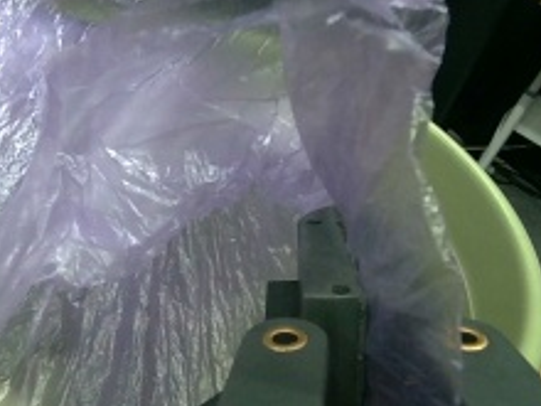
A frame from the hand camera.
How far into the scene is pixel (463, 77), counting from the camera?
(A) 1.8 ft
(B) 3.8 ft
(C) 5.4 ft
(D) 2.6 ft
(C)
What distance separates pixel (525, 269) from the camera?
(A) 1.0 ft
(B) 0.6 ft
(C) 1.6 ft
(B)
Verify: pixel (510, 271) has smaller depth from the camera than pixel (485, 163).
(A) Yes
(B) No
(A)
Pixel (532, 116) is how far from the camera?
(A) 1.4 ft
(B) 5.9 ft
(C) 2.9 ft
(B)
What is the distance between the camera and pixel (483, 151)?
(A) 6.5 ft
(B) 11.2 ft
(A)
Report the depth value at pixel (534, 52).
(A) 19.2 ft
(B) 35.4 ft
(C) 10.4 ft
(D) 5.7 ft
(D)
How far does pixel (534, 52) sit from pixel (525, 269)?
(A) 4.1 ft
(B) 12.5 ft
(C) 5.9 ft
(D) 8.6 ft
(C)
I'm wondering how far pixel (483, 151) is from pixel (510, 271).
(A) 13.5 ft
(B) 6.4 ft
(C) 3.0 ft
(D) 28.8 ft
(B)
